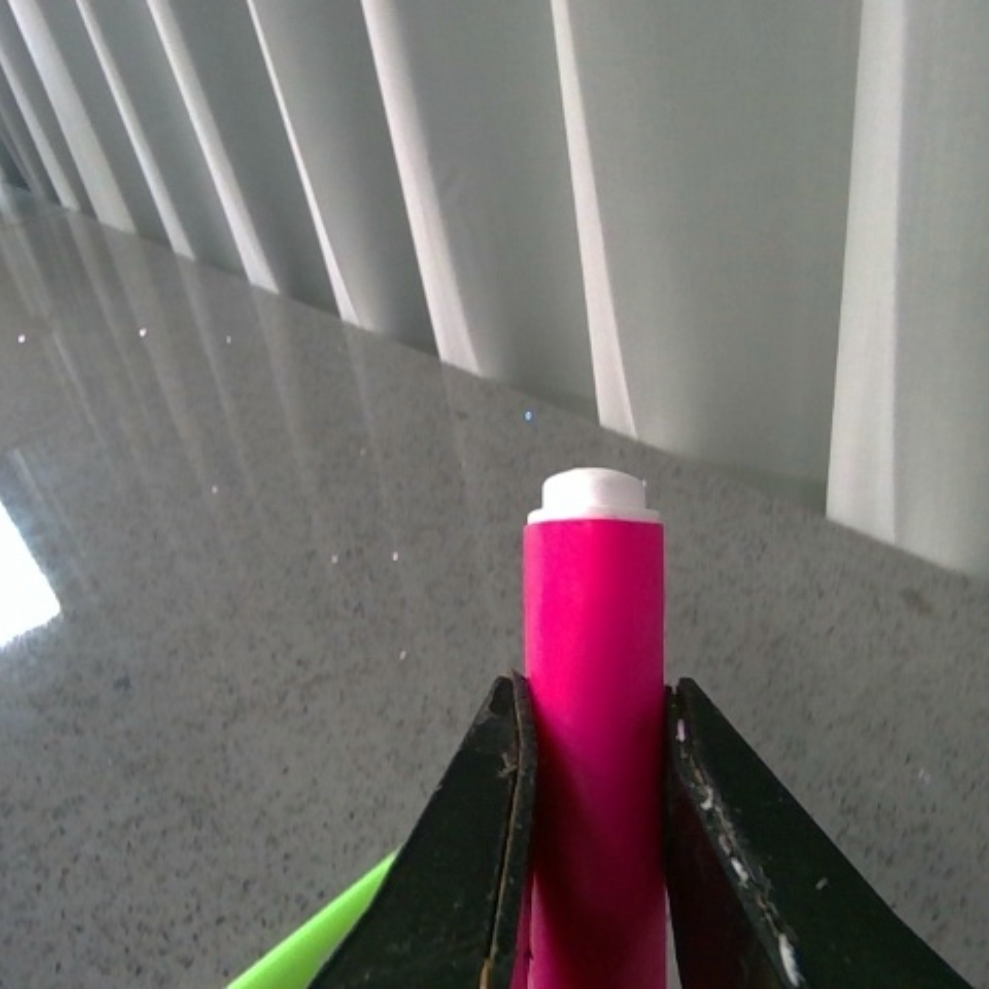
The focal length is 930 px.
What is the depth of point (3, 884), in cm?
31.5
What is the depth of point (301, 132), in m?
0.603
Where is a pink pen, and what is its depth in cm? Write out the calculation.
Location: (594, 534)
Opposite edges: (538, 729), (662, 727)
Span in pixels = sqrt((662 - 538)^2 + (729 - 727)^2) = 124 px
True span: about 1.2 cm
Distance from the camera = focal length * true span / span in pixels = 930 * 1.2 / 124 = 9.0 cm
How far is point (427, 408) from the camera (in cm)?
58.9
